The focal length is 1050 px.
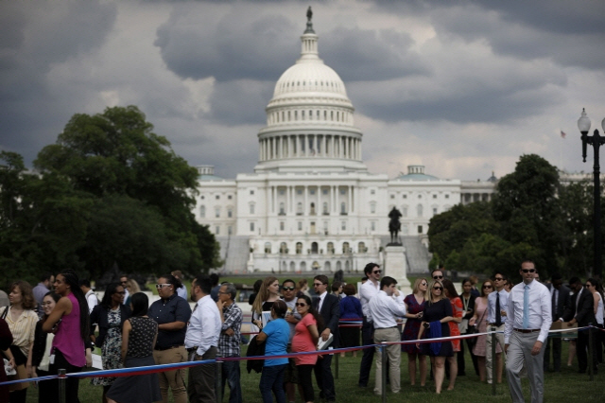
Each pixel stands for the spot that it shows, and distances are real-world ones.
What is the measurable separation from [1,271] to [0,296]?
2758 cm

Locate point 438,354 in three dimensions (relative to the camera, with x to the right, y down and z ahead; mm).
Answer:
(1972, 2219, 15227)

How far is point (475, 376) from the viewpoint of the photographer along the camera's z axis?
1778 cm

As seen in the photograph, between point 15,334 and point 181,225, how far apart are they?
51993mm

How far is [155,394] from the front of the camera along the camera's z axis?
1161 centimetres

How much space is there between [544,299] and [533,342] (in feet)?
1.79

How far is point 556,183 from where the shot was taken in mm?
61625

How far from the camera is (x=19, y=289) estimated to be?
12.3 m

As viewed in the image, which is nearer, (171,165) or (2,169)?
(2,169)

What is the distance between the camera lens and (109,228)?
52125 mm

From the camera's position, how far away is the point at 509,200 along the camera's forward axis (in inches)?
2429

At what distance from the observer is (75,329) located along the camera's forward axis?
11.7 m

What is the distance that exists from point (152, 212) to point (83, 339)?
151ft

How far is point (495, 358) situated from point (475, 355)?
84 centimetres

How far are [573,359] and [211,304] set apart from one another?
10.3 m

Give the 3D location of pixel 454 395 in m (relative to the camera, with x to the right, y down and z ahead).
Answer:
(2.18, 2.79, 15.07)

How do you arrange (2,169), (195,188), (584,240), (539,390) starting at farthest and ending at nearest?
(195,188) > (584,240) > (2,169) > (539,390)

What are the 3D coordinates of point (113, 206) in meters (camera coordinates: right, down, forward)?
(-9.66, 0.27, 53.66)

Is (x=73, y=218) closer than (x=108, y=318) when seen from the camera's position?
No

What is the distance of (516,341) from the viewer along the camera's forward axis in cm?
1290

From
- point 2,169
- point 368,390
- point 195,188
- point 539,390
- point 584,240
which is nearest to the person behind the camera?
point 539,390

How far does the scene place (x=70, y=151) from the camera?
5769 centimetres

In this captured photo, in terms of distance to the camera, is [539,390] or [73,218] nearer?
[539,390]
